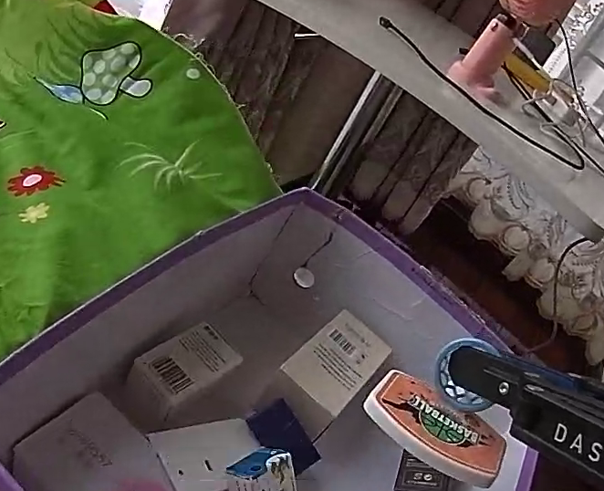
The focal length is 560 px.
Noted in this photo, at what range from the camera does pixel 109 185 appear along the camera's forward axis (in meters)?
0.34

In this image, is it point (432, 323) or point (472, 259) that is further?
point (472, 259)

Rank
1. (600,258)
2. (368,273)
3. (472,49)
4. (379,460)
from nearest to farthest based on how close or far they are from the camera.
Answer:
(379,460), (368,273), (472,49), (600,258)

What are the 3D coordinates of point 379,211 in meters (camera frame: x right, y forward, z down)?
(0.227, 1.671, -0.106)

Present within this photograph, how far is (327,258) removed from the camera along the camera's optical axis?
0.44 metres

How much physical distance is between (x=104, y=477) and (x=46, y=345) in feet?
0.28

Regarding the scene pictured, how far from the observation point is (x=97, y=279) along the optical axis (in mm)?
276

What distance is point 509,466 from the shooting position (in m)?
0.34

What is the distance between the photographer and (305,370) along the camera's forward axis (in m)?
0.37

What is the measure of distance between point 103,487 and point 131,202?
169 mm

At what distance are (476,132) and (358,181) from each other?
3.853 feet

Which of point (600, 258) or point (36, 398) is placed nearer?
point (36, 398)

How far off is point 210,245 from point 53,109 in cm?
15.5

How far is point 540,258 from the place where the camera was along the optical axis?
1.65 m

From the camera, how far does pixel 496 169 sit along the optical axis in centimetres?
171.0

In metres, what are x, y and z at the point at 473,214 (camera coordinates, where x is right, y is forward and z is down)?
(0.544, 1.758, -0.120)

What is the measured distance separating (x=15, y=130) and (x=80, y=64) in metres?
0.10

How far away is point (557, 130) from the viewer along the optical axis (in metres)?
0.69

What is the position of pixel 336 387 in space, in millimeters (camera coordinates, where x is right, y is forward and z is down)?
(24, 372, 95)

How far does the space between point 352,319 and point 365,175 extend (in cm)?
124.9

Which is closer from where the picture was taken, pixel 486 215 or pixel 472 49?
pixel 472 49

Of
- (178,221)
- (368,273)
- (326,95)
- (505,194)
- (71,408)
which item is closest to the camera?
(71,408)

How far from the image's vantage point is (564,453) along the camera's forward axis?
0.495 ft
